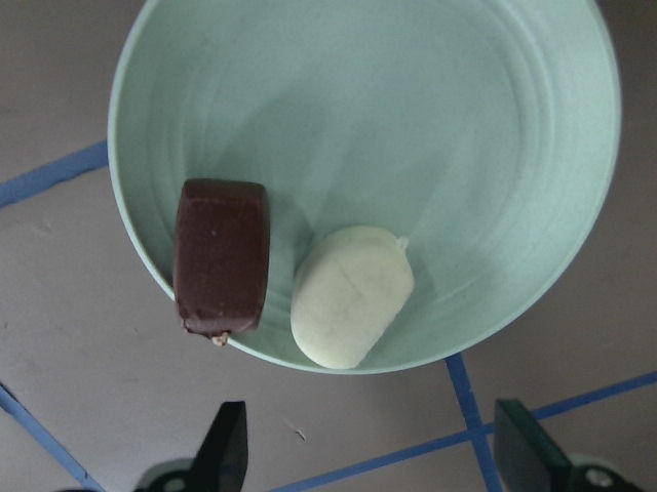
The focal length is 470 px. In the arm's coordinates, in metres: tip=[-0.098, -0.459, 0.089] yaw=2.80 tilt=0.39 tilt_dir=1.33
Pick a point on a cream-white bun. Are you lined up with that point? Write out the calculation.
Cream-white bun: pixel (351, 296)
Where the gripper would land: (355, 327)
Gap right in the image ≈ -0.002 m
Gap up in the image ≈ 0.015 m
Image right, in the arm's axes = (cos(yaw), sin(yaw)) = (cos(2.80), sin(2.80)) = (-0.942, 0.335)
Image up, in the arm's axes = (-sin(yaw), cos(yaw)) = (-0.335, -0.942)
Move = gap right × image right + gap up × image up = -0.002 × (-0.942, 0.335) + 0.015 × (-0.335, -0.942) = (-0.003, -0.015) m
New position = tip + move = (-0.098, -0.459) + (-0.003, -0.015) = (-0.101, -0.474) m
Distance to move = √((-0.003)² + (-0.015)²) = 0.015 m
Lined up (within 0.02 m)? 0.015 < 0.02, so yes
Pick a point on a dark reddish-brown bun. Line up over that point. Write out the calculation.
Dark reddish-brown bun: pixel (221, 257)
Where the gripper would land: (355, 327)
Gap right in the image ≈ -0.053 m
Gap up in the image ≈ 0.038 m
Image right, in the arm's axes = (cos(yaw), sin(yaw)) = (cos(2.80), sin(2.80)) = (-0.942, 0.335)
Image up, in the arm's axes = (-sin(yaw), cos(yaw)) = (-0.335, -0.942)
Move = gap right × image right + gap up × image up = -0.053 × (-0.942, 0.335) + 0.038 × (-0.335, -0.942) = (0.037, -0.054) m
New position = tip + move = (-0.098, -0.459) + (0.037, -0.054) = (-0.061, -0.513) m
Distance to move = √(0.037² + (-0.054)²) = 0.065 m
Lined up before the move (within 0.02 m)? 0.065 ≥ 0.02, so no
